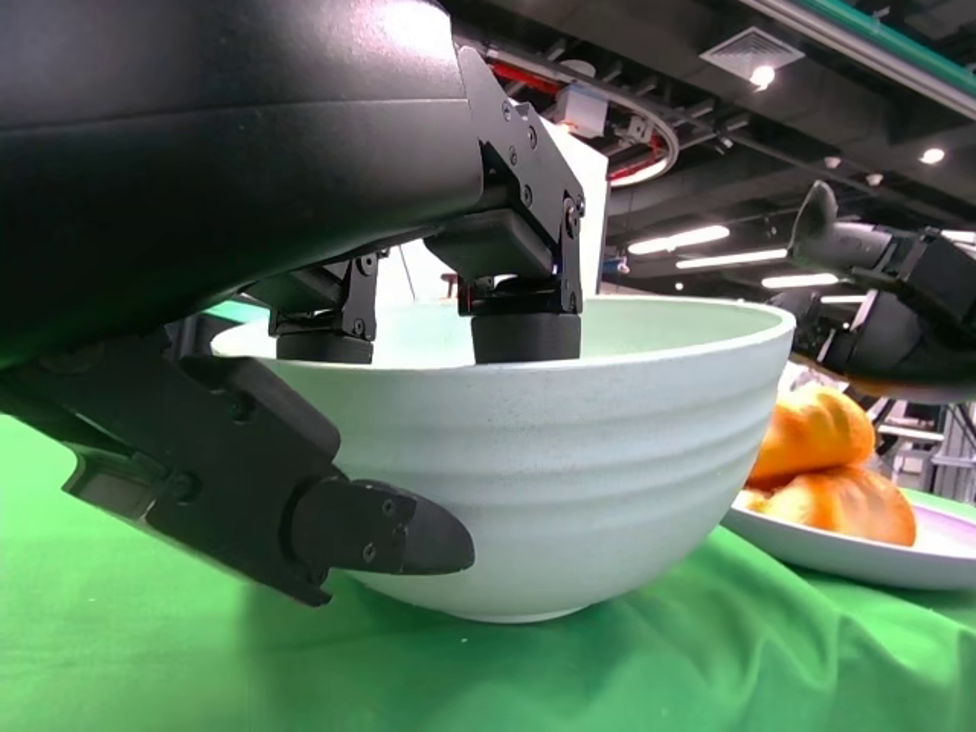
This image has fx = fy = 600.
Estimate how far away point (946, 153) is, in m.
4.728
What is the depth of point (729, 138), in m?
5.037
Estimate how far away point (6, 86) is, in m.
0.059
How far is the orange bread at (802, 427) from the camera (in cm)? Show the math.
True span ≈ 4.6 cm
Endpoints: (794, 392), (814, 471)
Apparent span = √((814 - 794)² + (471 - 392)²) = 81 px
Depth = focal length · true span / apparent span = 600 · 4.6 / 81 = 34.1 cm
